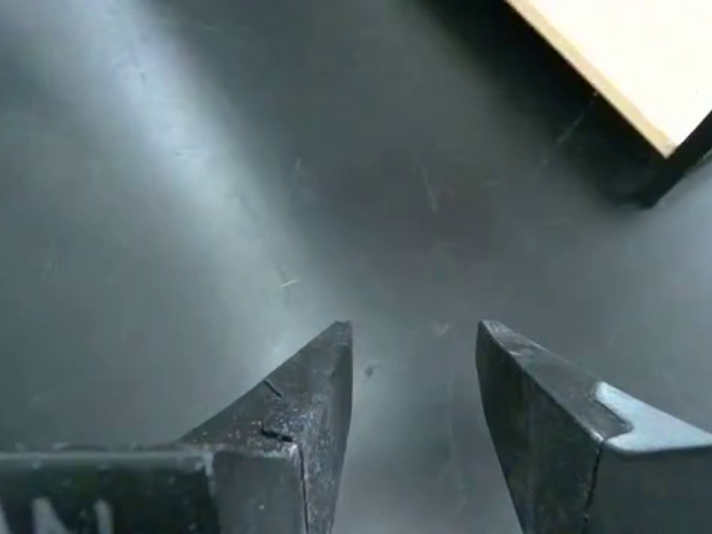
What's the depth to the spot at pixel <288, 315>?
Estimated at 260 millimeters.
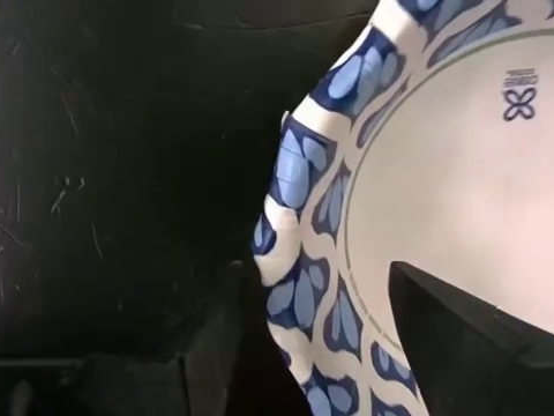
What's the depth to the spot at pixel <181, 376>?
Estimated at 57 millimeters.
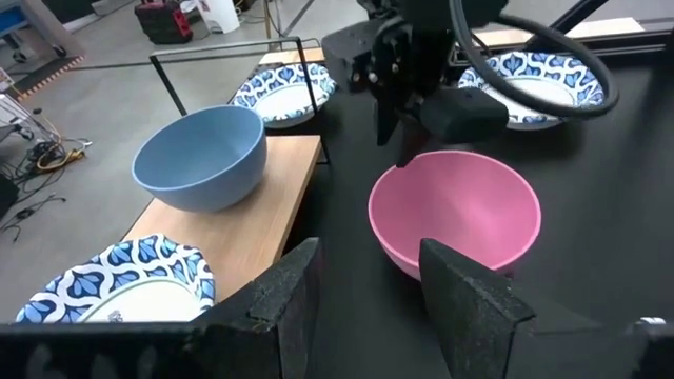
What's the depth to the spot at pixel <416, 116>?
Estimated at 282 millimeters.
